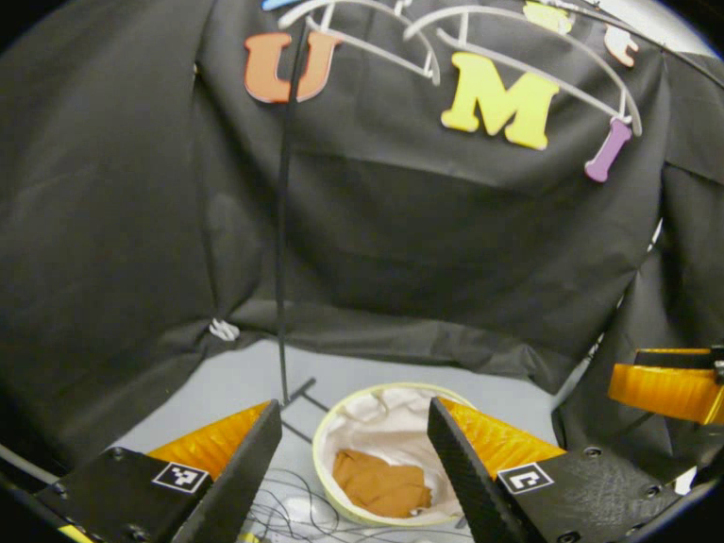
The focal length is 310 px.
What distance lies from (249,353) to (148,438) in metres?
0.572

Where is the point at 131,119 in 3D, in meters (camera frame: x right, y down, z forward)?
(-0.621, -0.473, 0.533)

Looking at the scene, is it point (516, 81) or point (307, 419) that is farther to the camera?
point (307, 419)

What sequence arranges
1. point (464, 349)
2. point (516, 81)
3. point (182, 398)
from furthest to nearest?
point (464, 349), point (182, 398), point (516, 81)

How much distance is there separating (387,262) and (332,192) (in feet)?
1.040

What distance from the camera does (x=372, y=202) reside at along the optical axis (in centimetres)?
89.6

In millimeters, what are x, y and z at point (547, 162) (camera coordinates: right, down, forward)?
(575, -387, 755)

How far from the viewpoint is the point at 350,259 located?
39.79 inches

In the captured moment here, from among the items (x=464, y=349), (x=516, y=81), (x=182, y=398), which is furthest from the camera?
(x=464, y=349)

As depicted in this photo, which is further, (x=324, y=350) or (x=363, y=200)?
(x=324, y=350)

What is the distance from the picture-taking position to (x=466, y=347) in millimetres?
1094

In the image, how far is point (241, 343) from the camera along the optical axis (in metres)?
1.099

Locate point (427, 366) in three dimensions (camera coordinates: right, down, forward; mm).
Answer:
(256, 423, 1108)

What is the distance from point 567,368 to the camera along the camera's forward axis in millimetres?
1003

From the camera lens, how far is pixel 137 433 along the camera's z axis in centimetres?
68.4

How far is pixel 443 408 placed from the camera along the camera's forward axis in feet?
0.436

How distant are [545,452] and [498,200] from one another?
0.901m

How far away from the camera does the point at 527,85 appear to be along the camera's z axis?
0.620m

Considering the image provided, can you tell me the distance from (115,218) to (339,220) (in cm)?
69.7

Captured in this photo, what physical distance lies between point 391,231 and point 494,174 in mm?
385

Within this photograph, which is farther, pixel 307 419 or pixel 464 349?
pixel 464 349

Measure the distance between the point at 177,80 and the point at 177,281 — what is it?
768 mm

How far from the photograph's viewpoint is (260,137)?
795 millimetres
